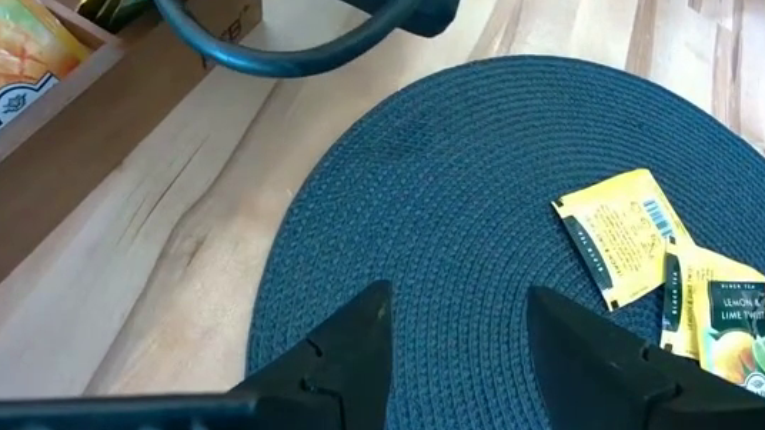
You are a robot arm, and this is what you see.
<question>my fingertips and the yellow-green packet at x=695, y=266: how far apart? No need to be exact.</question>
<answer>It measures 21 cm.</answer>
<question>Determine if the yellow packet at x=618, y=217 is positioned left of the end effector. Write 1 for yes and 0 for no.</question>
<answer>0</answer>
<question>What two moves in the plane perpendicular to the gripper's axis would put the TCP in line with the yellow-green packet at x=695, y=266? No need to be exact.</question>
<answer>Move 14 cm to the right and 6 cm down.</answer>
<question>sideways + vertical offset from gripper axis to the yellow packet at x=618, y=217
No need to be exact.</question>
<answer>The alignment correction needed for the yellow packet at x=618, y=217 in the gripper's own frame is 10 cm to the right and 3 cm down.</answer>
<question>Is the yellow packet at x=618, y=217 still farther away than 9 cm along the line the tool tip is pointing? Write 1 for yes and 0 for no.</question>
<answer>1</answer>
